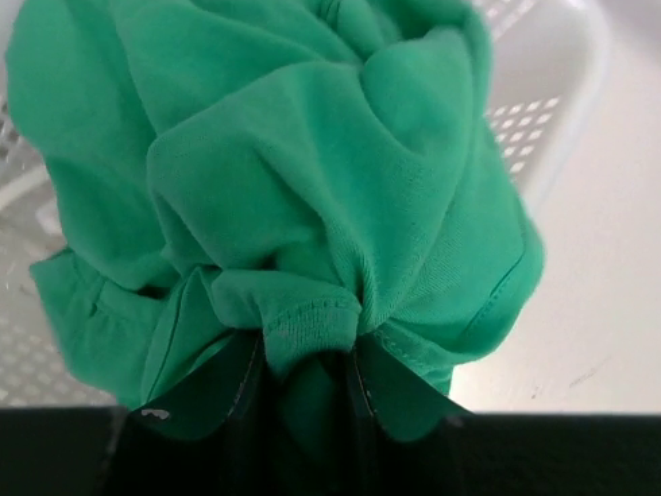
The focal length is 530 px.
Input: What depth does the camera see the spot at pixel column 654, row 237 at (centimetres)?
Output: I'd estimate 41.1 cm.
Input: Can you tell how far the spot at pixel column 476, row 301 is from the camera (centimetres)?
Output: About 14.4 cm.
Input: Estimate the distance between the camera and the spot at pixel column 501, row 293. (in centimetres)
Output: Close to 14.8 cm.
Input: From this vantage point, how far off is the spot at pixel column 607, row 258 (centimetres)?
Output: Maybe 40.3 cm.
